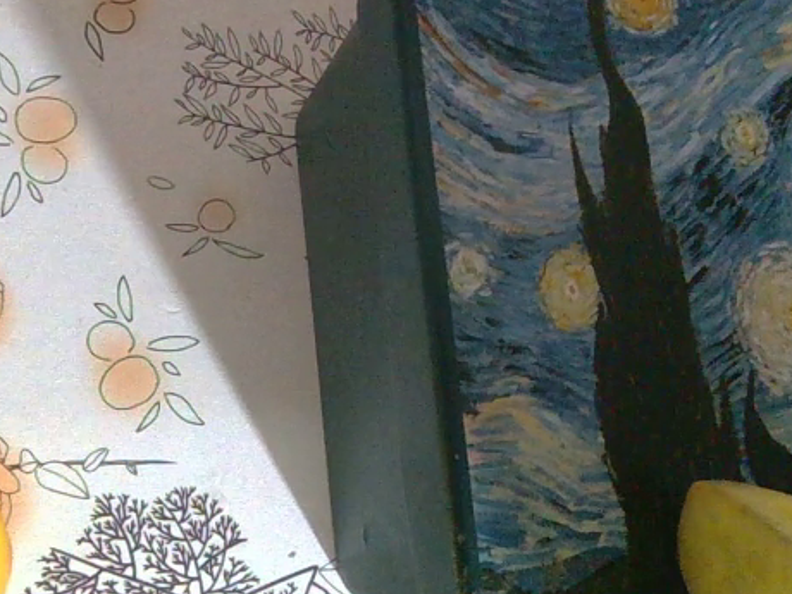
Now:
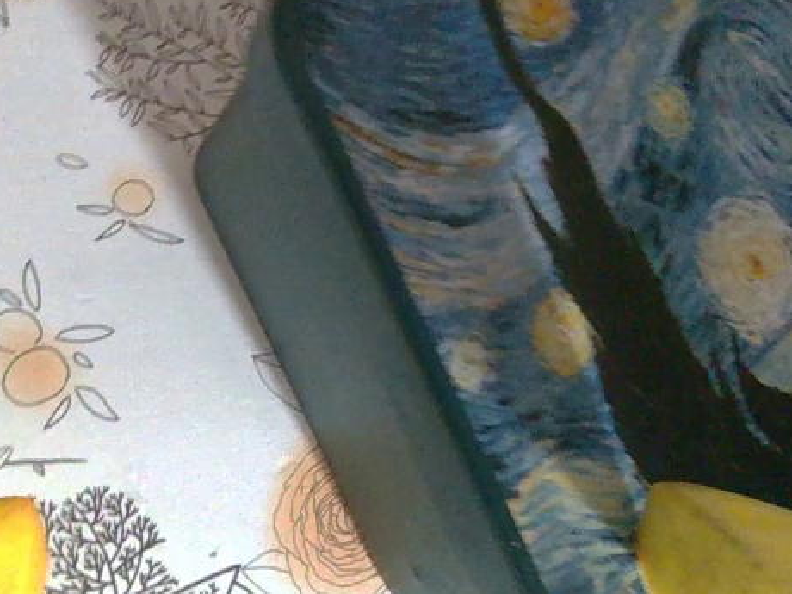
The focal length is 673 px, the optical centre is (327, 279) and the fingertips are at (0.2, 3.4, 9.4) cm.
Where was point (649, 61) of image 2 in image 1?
[740, 87]
